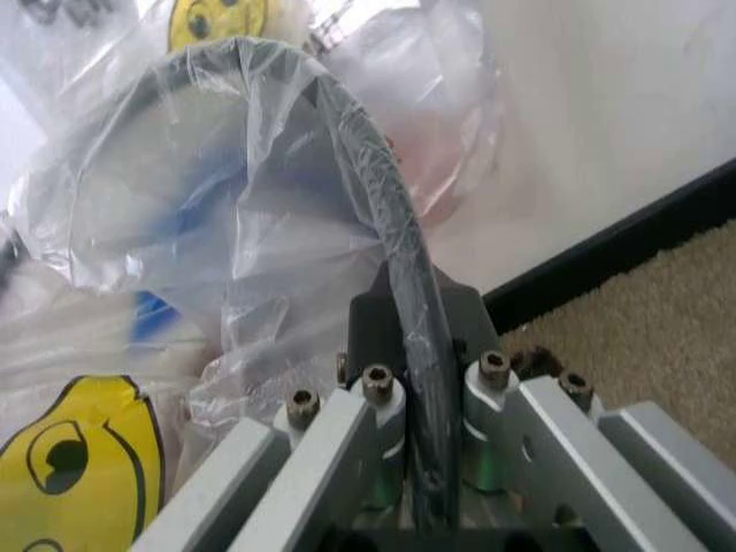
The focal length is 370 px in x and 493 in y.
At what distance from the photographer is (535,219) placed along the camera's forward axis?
1.287 ft

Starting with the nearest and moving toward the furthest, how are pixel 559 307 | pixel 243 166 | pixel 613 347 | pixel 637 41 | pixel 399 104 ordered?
1. pixel 243 166
2. pixel 399 104
3. pixel 637 41
4. pixel 613 347
5. pixel 559 307

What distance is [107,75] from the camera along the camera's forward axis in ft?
1.040

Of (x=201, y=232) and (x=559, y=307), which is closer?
(x=201, y=232)

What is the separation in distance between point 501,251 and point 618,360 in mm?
136

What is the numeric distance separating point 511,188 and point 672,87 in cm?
14.6

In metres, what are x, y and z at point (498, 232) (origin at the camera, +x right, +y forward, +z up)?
(0.147, 0.404, 0.039)

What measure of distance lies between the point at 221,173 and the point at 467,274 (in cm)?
32.2

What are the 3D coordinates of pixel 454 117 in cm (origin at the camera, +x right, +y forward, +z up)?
(6.1, 24.8, 8.1)

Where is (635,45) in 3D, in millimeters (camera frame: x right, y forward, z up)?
(234, 316, 151)

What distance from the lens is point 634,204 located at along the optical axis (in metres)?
0.375

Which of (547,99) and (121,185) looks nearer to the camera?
(121,185)

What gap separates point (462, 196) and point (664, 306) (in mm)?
244

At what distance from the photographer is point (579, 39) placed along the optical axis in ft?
1.040

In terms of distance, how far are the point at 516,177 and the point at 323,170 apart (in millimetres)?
283

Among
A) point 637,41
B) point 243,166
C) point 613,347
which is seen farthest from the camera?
point 613,347

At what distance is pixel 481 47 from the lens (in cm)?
23.7

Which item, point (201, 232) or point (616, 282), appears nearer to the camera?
point (201, 232)

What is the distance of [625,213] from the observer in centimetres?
38.0

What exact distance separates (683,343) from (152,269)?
422mm

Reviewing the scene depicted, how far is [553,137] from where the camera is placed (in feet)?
1.158

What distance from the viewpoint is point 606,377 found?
0.357 m

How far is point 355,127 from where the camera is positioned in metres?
0.121
